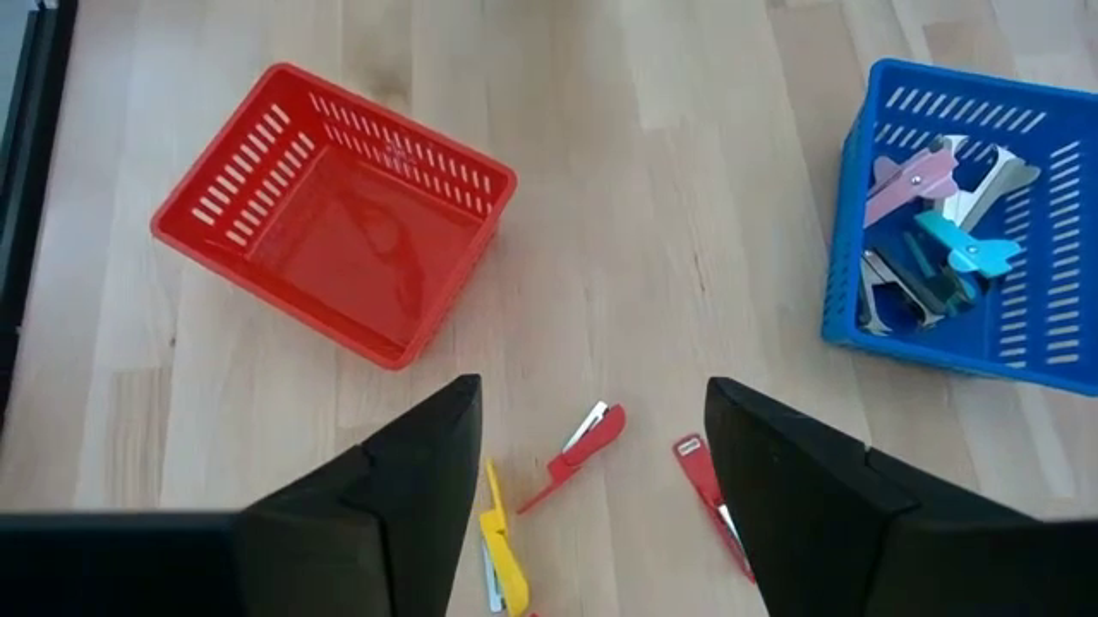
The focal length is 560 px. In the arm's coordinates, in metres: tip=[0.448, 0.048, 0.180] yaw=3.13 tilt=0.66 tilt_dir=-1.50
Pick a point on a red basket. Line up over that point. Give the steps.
Red basket: pixel (333, 206)
Where the gripper would land: (589, 450)
Gap right in the picture ≈ -0.151 m
Gap up in the picture ≈ 0.141 m
Picture right, in the arm's axes = (cos(yaw), sin(yaw)) = (cos(3.13), sin(3.13)) = (-1.000, 0.012)
Picture up, in the arm's axes = (-sin(yaw), cos(yaw)) = (-0.012, -1.000)
Move = gap right * picture right + gap up * picture up = -0.151 * (-1.000, 0.012) + 0.141 * (-0.012, -1.000) = (0.149, -0.143) m
New position = tip + move = (0.448, 0.048) + (0.149, -0.143) = (0.597, -0.095) m
Distance to move = sqrt(0.149^2 + (-0.143)^2) = 0.207 m
Lined up before moving (within 0.02 m)? 0.207 >= 0.02, so no
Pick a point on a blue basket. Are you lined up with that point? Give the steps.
Blue basket: pixel (1023, 336)
Where the gripper would land: (589, 450)
Gap right in the picture ≈ 0.220 m
Gap up in the picture ≈ 0.056 m
Picture right, in the arm's axes = (cos(yaw), sin(yaw)) = (cos(3.13), sin(3.13)) = (-1.000, 0.012)
Picture up, in the arm's axes = (-sin(yaw), cos(yaw)) = (-0.012, -1.000)
Move = gap right * picture right + gap up * picture up = 0.220 * (-1.000, 0.012) + 0.056 * (-0.012, -1.000) = (-0.221, -0.053) m
New position = tip + move = (0.448, 0.048) + (-0.221, -0.053) = (0.227, -0.005) m
Distance to move = sqrt((-0.221)^2 + (-0.053)^2) = 0.227 m
Lined up (within 0.02 m)? 0.227 >= 0.02, so no
